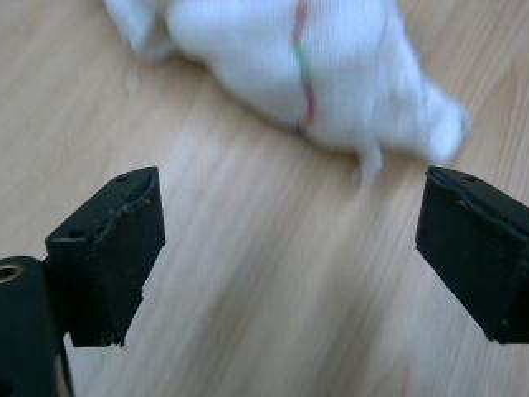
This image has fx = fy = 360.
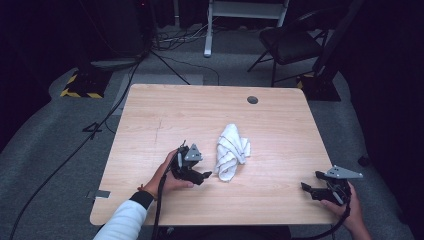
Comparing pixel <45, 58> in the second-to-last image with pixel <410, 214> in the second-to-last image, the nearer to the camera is pixel <410, 214> in the second-to-last image.
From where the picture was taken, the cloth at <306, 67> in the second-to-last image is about 13.2 centimetres away.
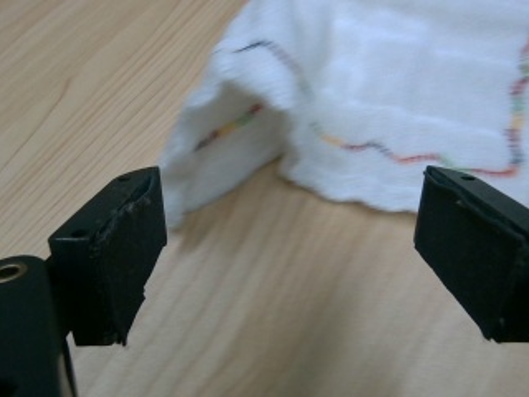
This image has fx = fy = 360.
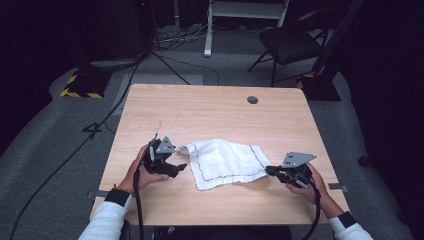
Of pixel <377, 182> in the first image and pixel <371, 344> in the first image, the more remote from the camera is pixel <377, 182> in the first image.
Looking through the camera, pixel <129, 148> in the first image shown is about 15.5 centimetres away.
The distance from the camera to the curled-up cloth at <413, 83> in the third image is 18.6 centimetres.
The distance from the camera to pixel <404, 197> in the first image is 14.1 centimetres.
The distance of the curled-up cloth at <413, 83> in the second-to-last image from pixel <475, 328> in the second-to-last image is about 12.1 centimetres.
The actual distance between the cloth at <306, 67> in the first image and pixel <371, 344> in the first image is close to 10.0 centimetres.
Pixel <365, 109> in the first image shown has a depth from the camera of 13.7 centimetres.
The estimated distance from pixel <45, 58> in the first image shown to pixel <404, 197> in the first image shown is 18.7 centimetres.
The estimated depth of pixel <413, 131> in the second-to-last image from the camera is 17.3 centimetres.
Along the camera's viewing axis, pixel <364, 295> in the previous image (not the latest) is 14.1 centimetres out.
